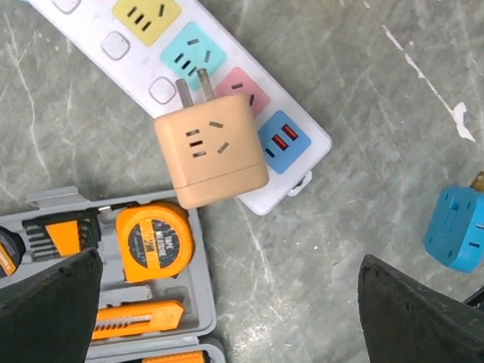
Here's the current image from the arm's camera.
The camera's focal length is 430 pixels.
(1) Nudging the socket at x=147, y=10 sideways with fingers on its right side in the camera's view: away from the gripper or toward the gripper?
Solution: away from the gripper
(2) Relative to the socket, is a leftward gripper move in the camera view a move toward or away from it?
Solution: toward
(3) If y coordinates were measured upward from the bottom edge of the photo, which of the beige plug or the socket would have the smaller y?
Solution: the beige plug
